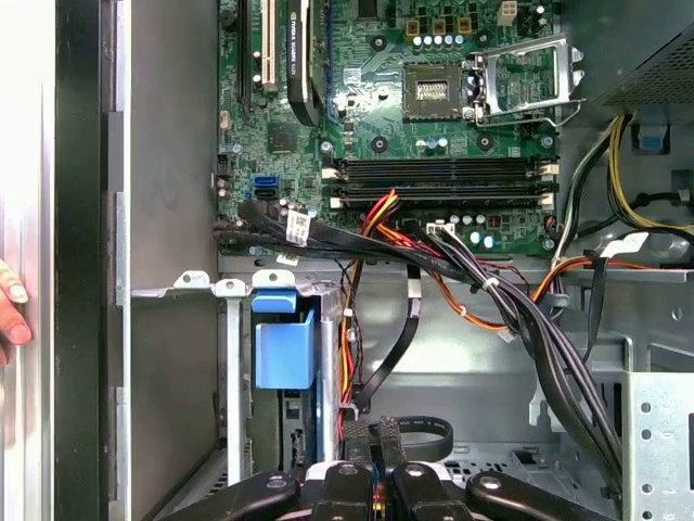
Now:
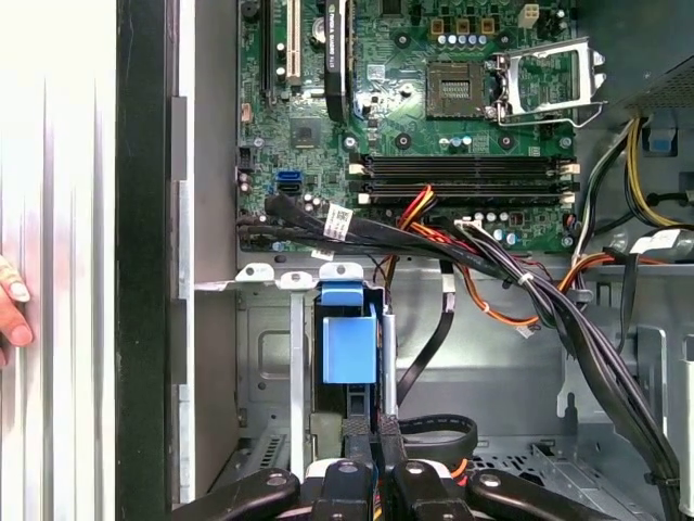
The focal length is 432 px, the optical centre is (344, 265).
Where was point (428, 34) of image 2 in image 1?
[404, 35]
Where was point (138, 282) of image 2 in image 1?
[75, 290]
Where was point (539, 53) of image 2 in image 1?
[516, 51]
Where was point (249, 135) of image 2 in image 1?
[229, 141]
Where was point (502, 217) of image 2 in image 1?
[479, 220]
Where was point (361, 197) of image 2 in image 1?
[333, 201]
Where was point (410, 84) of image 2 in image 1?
[386, 86]
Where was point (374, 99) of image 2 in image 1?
[350, 103]
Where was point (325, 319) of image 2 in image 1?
[258, 326]
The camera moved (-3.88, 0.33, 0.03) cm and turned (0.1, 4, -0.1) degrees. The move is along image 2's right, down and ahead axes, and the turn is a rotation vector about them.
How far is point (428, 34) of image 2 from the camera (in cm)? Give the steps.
Same point in image 1: (404, 35)
Lens distortion: small
Without the rotation = (404, 35) rotated by (-0.1, -4, 0.1) degrees = (374, 38)
Disparity in x = 374 - 428 = -54 px
Pixels from centre = 374 - 344 = 30 px
Depth = (focal length * move right - pixels from centre * move ahead) / disparity = (432 * (-3.88) - 30 * 0.03) / (-54) = (-1676.16 - 0.9) / (-54) = -1677.06 / (-54) = 31.1 cm
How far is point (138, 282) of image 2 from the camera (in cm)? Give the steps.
Same point in image 1: (75, 290)
Lens distortion: small
Without the rotation = (75, 290) rotated by (-0.1, -4, 0.1) degrees = (31, 291)
Disparity in x = 31 - 138 = -107 px
Pixels from centre = 31 - 344 = -313 px
Depth = (focal length * move right - pixels from centre * move ahead) / disparity = (432 * (-3.88) - (-313) * 0.03) / (-107) = (-1676.16 - (-9.39)) / (-107) = -1666.77 / (-107) = 15.6 cm
